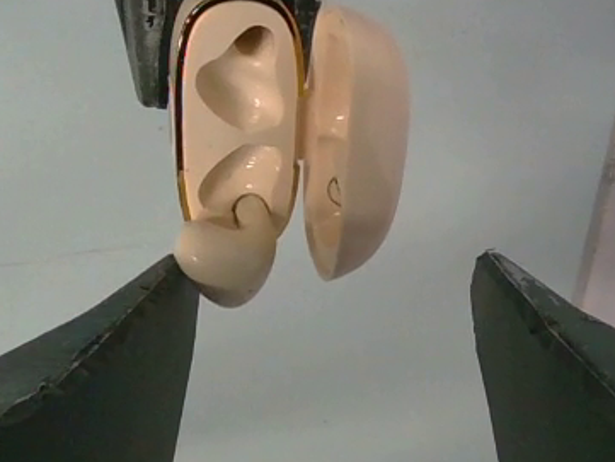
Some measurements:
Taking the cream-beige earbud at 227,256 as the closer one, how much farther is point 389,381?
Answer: ~407 millimetres.
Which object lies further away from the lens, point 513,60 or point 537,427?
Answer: Point 513,60.
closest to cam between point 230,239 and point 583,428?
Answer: Point 583,428.
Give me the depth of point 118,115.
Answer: ~398 millimetres.
